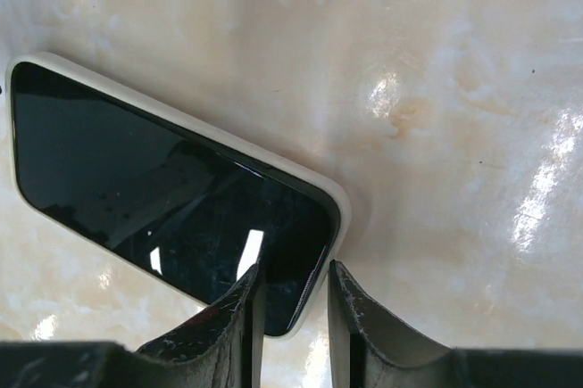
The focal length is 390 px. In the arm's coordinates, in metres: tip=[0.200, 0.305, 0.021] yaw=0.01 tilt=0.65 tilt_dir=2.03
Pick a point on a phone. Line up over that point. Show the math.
Phone: at (169, 191)
Going straight down, the gripper lands at: (297, 269)
Offset right in the image ≈ -0.053 m
Offset up in the image ≈ 0.028 m
Image right, in the arm's axes = (cos(yaw), sin(yaw)) = (cos(0.01), sin(0.01)) = (1.000, 0.010)
Image up, in the arm's axes = (-sin(yaw), cos(yaw)) = (-0.010, 1.000)
Move = offset right × image right + offset up × image up = -0.053 × (1.000, 0.010) + 0.028 × (-0.010, 1.000) = (-0.053, 0.027) m
New position = tip + move = (0.200, 0.305) + (-0.053, 0.027) = (0.147, 0.332) m
Length of the move = √((-0.053)² + 0.027²) = 0.059 m
Lined up already (within 0.02 m)? 0.059 ≥ 0.02, so no
